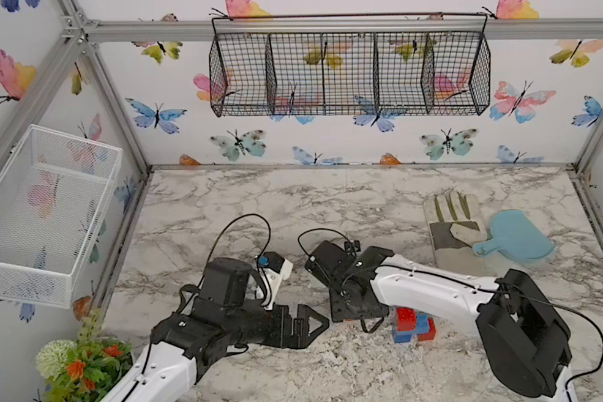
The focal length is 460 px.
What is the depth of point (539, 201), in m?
1.164
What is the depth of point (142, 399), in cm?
49.7
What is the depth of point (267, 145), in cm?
123.0
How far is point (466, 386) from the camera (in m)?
0.874
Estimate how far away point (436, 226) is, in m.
1.101
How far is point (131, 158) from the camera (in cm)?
120.5
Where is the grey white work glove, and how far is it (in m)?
(463, 213), 1.123 m
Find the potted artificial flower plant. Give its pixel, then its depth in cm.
(78, 372), 69.1 cm
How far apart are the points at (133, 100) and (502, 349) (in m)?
0.998
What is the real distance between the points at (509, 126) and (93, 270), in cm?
105.8
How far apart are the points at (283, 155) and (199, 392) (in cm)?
63.2
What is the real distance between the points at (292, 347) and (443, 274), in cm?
26.3
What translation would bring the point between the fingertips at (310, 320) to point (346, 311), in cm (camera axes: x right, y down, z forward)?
6.3, -0.8, 4.2
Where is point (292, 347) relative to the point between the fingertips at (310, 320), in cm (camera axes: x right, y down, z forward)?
-2.1, 1.7, -9.6
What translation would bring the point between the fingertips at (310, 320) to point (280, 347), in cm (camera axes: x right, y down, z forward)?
-4.0, 1.6, -10.4
